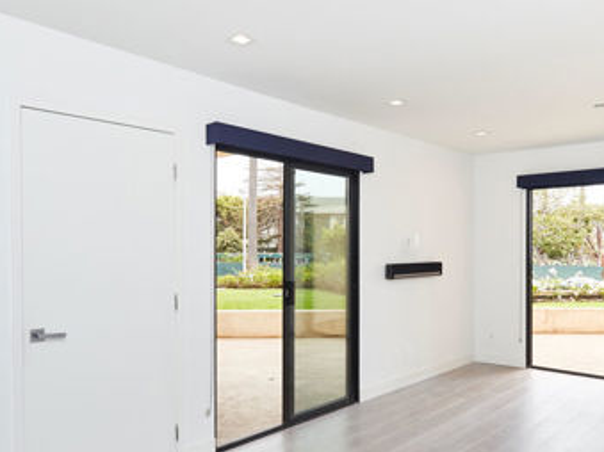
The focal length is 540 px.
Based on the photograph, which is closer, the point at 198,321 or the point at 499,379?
the point at 198,321

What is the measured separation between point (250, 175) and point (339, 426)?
2040mm

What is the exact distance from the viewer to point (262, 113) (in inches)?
161

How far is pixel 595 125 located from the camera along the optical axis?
4.75 meters

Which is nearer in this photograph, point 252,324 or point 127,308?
point 127,308

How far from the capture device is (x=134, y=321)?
3.28 m

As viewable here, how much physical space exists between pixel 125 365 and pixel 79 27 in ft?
6.09

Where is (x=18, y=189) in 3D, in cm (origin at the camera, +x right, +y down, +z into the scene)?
(-139, -17, 286)

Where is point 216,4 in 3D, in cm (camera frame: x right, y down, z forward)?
(-39, -104, 267)

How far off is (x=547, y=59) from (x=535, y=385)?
3312 mm

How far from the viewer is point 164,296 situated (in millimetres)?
3415

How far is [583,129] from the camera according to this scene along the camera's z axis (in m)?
4.90

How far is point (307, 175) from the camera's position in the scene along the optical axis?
4.42 meters

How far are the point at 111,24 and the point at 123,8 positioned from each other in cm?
23

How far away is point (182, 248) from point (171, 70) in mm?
1115

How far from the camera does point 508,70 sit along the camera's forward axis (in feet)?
11.1

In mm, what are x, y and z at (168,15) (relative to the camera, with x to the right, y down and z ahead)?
(-643, -1033, 2814)

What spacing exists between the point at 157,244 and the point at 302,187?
1.37 metres

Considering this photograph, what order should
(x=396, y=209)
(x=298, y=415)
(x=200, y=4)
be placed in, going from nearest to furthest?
(x=200, y=4), (x=298, y=415), (x=396, y=209)

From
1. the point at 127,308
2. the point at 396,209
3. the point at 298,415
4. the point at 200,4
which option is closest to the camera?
the point at 200,4

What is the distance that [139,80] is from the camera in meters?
3.39

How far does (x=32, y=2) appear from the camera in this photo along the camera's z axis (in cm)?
273

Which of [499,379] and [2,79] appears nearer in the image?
[2,79]
